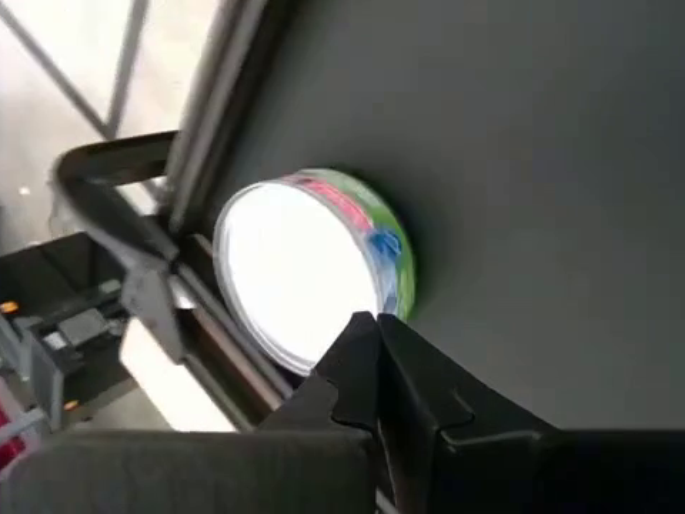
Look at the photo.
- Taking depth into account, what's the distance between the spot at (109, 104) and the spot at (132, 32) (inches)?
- Roughly 12.0 inches in a straight line.
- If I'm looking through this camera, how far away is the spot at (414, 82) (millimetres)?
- Somewhere near 161 millimetres.
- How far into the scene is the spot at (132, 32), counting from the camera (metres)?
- I'd estimate 1.410 metres.
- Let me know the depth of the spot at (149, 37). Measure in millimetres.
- I'd estimate 1343 millimetres.
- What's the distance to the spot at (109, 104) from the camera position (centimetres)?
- 160.4 centimetres.
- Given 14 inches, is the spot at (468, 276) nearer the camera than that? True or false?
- true
